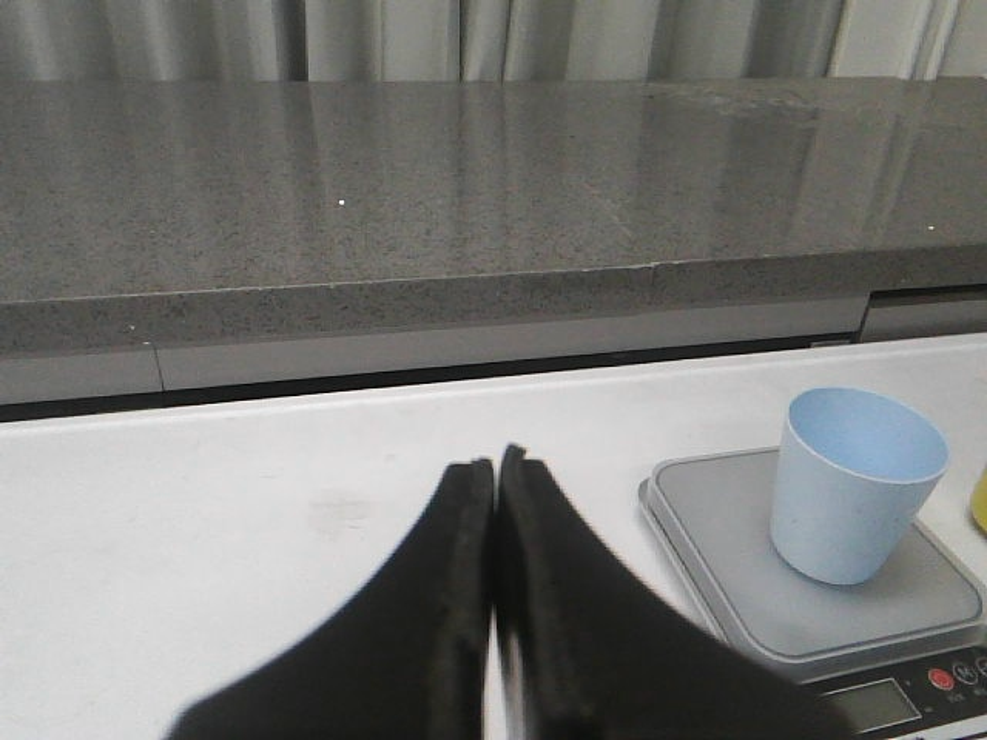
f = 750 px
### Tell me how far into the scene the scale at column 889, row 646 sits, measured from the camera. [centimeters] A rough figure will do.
about 37 cm

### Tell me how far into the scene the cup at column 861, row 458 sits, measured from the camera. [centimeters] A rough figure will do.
about 40 cm

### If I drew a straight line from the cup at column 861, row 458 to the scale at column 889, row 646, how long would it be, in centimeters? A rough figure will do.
about 9 cm

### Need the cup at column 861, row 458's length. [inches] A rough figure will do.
about 4 in

